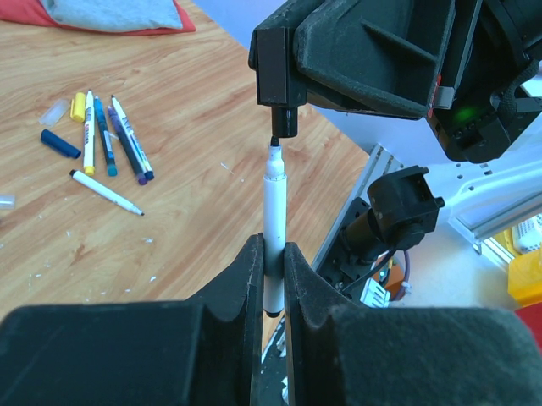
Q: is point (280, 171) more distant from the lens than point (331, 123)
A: no
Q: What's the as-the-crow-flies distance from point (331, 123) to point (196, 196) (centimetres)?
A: 41.6
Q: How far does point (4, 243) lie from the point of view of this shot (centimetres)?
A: 28.5
